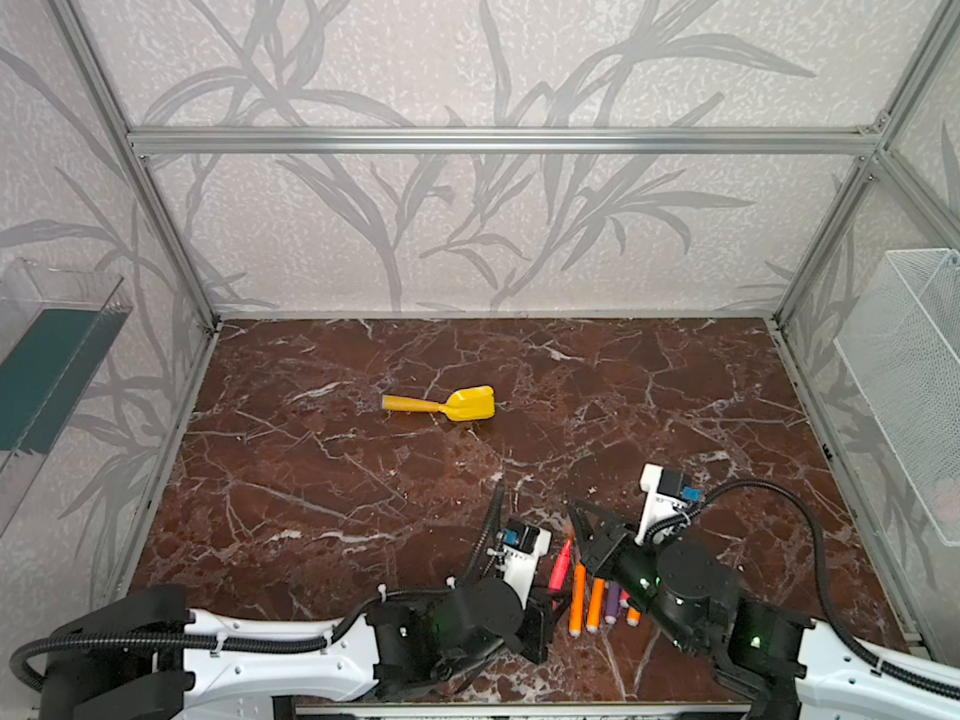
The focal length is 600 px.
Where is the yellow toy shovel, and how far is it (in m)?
(470, 403), 1.099 m
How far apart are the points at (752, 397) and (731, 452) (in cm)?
14.0
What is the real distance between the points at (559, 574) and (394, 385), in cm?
51.7
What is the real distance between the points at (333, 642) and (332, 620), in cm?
2.3
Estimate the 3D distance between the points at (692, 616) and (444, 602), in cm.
23.6
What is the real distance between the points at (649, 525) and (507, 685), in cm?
32.4
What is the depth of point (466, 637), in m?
0.578
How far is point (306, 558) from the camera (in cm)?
91.8
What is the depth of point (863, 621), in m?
0.857
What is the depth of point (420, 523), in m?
0.951
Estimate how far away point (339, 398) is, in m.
1.111
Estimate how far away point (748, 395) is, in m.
1.118
